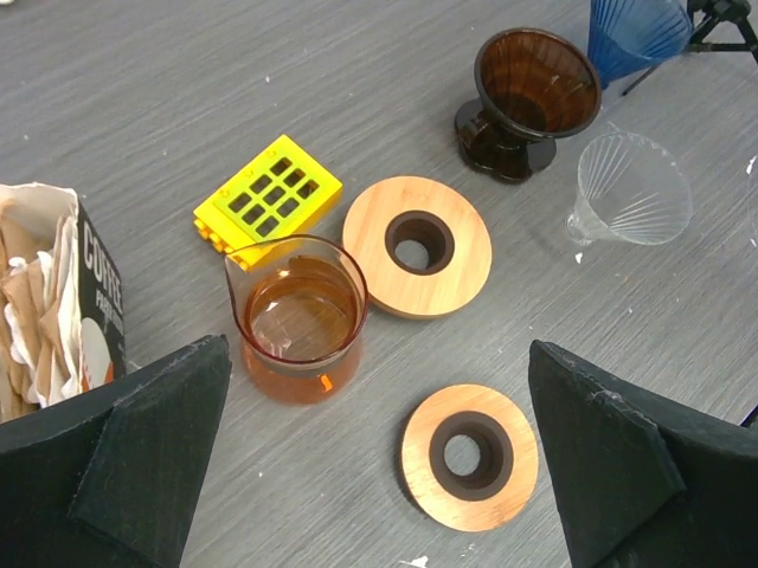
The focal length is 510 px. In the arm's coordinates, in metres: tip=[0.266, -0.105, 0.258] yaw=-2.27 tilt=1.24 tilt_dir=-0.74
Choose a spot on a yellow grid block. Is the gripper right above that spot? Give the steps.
Yellow grid block: pixel (280, 194)
Spot straight below the gripper: (341, 430)
Offset right in the image ≈ -0.055 m
Offset up in the image ≈ 0.172 m
Image right, in the arm's axes = (cos(yaw), sin(yaw)) = (cos(-2.27), sin(-2.27)) = (-0.644, -0.765)
Image up, in the arm's axes = (-sin(yaw), cos(yaw)) = (0.765, -0.644)
Move = offset right × image right + offset up × image up = -0.055 × (-0.644, -0.765) + 0.172 × (0.765, -0.644) = (0.167, -0.069) m
Goal = tip + move = (0.266, -0.105) + (0.167, -0.069) = (0.433, -0.174) m
Distance to move = √(0.167² + (-0.069)²) = 0.181 m
Lined up (within 0.02 m)? 0.181 ≥ 0.02, so no
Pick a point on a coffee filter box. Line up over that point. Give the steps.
Coffee filter box: pixel (18, 302)
Spot straight below the gripper: (341, 430)
Offset right in the image ≈ -0.159 m
Offset up in the image ≈ 0.041 m
Image right, in the arm's axes = (cos(yaw), sin(yaw)) = (cos(-2.27), sin(-2.27)) = (-0.644, -0.765)
Image up, in the arm's axes = (-sin(yaw), cos(yaw)) = (0.765, -0.644)
Move = offset right × image right + offset up × image up = -0.159 × (-0.644, -0.765) + 0.041 × (0.765, -0.644) = (0.134, 0.095) m
Goal = tip + move = (0.266, -0.105) + (0.134, 0.095) = (0.400, -0.010) m
Distance to move = √(0.134² + 0.095²) = 0.164 m
Lined up before the move (within 0.02 m)? 0.164 ≥ 0.02, so no
